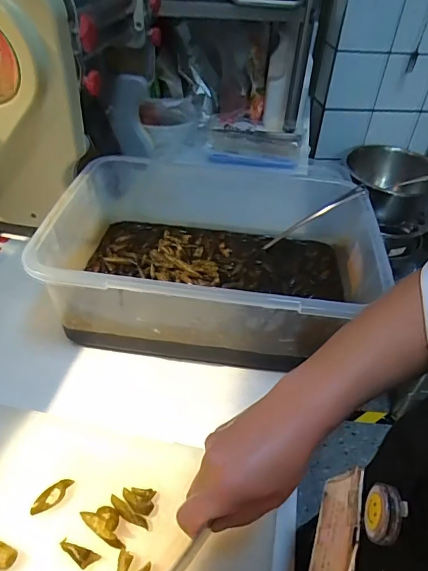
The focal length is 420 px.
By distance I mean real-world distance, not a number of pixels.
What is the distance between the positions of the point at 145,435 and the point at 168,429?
2.5 cm

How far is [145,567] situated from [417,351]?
0.282 m

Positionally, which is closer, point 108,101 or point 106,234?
point 106,234

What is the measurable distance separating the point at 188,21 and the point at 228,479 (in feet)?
2.929

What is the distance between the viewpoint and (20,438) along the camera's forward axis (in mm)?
424

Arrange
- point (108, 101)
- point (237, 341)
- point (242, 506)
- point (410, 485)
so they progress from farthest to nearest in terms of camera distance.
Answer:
point (108, 101)
point (237, 341)
point (242, 506)
point (410, 485)

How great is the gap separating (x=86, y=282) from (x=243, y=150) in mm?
645

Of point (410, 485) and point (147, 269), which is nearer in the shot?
point (410, 485)

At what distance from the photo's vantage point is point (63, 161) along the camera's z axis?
1.957 ft

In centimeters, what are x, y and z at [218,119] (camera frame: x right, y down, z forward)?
(1.0, -39.0, 102.3)

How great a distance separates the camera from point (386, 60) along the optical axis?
3.977ft

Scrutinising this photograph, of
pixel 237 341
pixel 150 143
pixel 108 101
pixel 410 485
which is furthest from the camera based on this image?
pixel 150 143

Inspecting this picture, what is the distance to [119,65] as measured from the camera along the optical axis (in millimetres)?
756

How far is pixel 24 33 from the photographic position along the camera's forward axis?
491mm

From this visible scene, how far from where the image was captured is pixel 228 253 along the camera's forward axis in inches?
25.93

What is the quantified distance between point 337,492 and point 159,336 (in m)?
0.279

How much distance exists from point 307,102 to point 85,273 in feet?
3.519

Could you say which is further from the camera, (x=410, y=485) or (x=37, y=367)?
(x=37, y=367)

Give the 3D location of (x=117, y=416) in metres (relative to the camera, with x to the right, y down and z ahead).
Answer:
(-0.108, 0.147, 0.470)

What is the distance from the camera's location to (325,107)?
1.282m

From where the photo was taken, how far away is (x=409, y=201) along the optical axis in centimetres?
121.0

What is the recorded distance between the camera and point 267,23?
958 mm

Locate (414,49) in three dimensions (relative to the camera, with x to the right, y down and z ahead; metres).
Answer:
(0.568, -0.666, 1.232)
